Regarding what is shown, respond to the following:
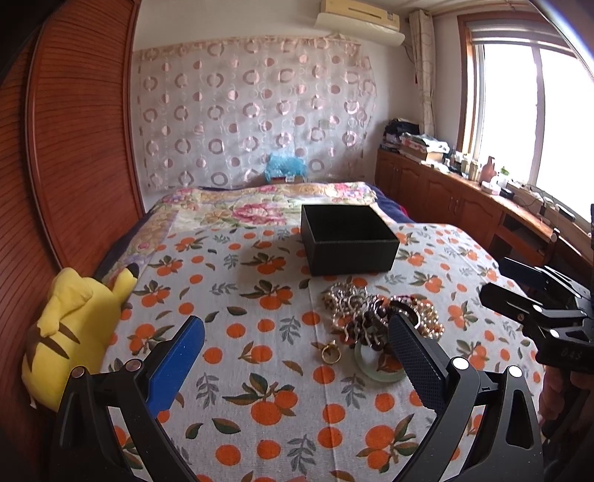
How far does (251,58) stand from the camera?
1.432 m

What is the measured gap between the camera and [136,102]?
1.369 meters

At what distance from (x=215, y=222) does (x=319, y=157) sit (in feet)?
4.622

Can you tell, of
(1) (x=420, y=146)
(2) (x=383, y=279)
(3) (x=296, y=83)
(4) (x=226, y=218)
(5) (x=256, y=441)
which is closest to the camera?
(5) (x=256, y=441)

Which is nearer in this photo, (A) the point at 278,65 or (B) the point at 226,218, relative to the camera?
(B) the point at 226,218

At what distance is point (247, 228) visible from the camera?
430 millimetres

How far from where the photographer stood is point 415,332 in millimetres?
87

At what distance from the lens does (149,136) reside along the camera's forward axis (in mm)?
1597

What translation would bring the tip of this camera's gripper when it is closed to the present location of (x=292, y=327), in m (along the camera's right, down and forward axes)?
(-0.004, 0.050, 0.118)

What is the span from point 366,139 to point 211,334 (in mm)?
2340

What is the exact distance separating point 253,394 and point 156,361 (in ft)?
0.473

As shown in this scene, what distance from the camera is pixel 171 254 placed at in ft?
1.165

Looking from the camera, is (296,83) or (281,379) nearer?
(281,379)

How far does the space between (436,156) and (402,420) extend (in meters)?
1.979

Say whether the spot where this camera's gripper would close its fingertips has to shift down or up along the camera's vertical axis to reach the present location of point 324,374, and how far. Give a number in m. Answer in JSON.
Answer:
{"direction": "down", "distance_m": 0.085}

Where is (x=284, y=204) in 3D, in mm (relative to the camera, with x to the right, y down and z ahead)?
(-68, -274, 1289)

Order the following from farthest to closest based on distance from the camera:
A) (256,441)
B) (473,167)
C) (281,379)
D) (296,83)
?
1. (296,83)
2. (473,167)
3. (281,379)
4. (256,441)

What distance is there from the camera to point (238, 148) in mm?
1895

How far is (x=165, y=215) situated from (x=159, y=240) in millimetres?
309

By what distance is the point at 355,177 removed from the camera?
219.7 cm

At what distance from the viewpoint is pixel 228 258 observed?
13.87 inches

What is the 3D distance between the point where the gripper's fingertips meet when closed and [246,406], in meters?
0.120

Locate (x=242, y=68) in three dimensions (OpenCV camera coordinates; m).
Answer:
(-0.470, -1.607, 1.474)

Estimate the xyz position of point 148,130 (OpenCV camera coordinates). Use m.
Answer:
(-1.367, -1.125, 1.563)

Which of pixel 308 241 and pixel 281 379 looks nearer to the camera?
pixel 281 379

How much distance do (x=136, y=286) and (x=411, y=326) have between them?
352mm

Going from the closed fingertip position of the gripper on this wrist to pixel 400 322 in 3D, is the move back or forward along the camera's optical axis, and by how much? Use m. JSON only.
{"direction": "back", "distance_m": 0.031}
